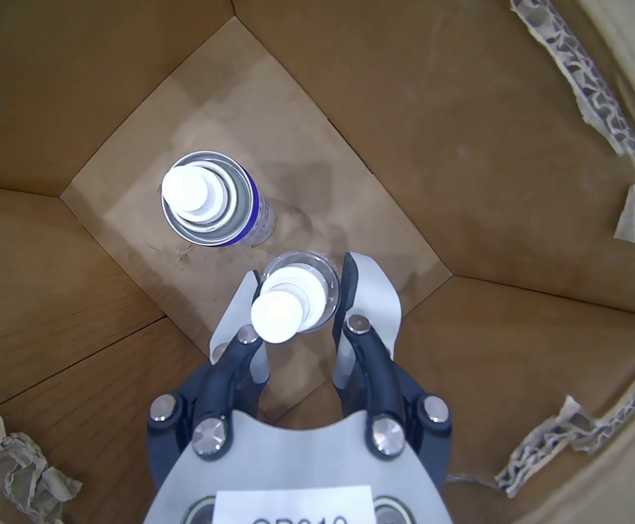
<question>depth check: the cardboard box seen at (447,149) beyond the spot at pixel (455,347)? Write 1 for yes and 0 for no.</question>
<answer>0</answer>
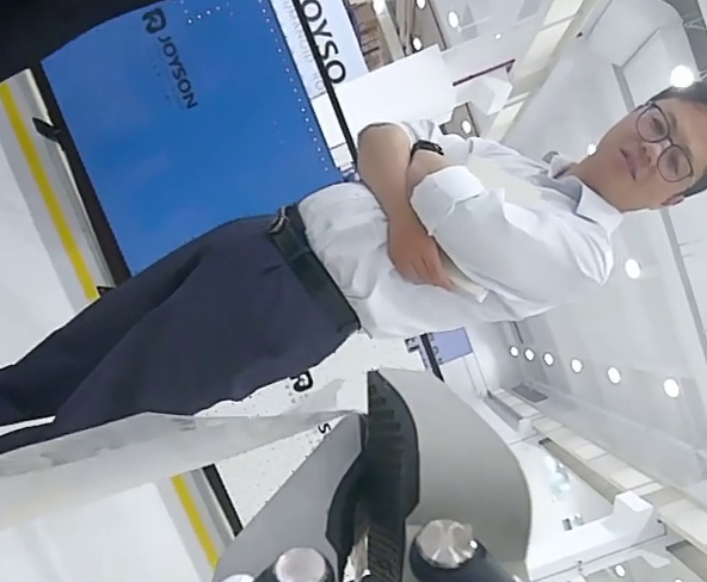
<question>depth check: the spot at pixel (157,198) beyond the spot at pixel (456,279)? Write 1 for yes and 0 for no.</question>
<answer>1</answer>
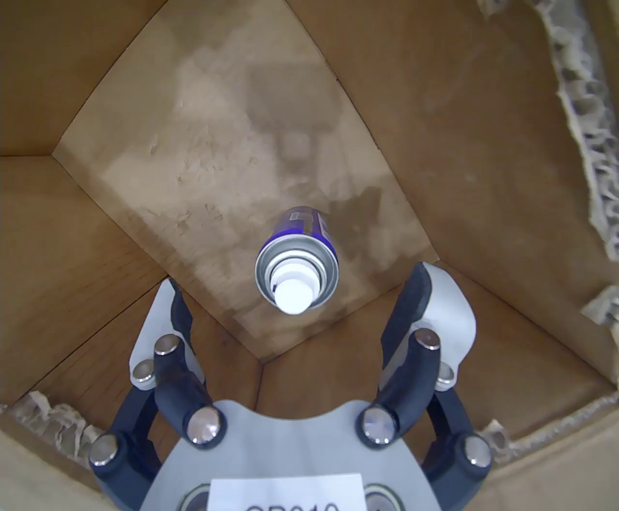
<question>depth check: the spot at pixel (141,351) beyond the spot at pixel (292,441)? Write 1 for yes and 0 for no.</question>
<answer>1</answer>
